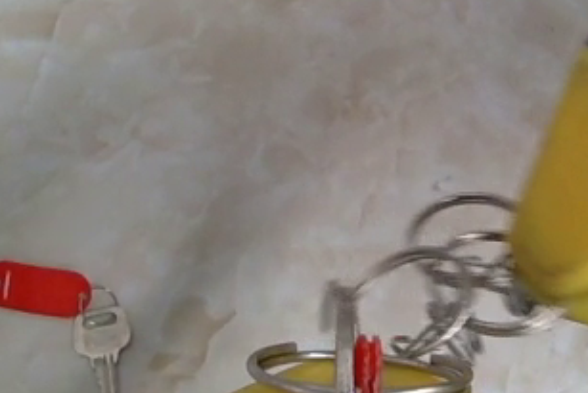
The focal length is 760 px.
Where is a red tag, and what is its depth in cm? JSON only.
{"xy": [16, 286], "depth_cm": 33.5}
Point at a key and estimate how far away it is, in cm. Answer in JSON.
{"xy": [102, 330], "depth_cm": 34.2}
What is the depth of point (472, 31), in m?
0.489
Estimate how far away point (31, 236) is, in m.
0.357
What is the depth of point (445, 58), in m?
0.472
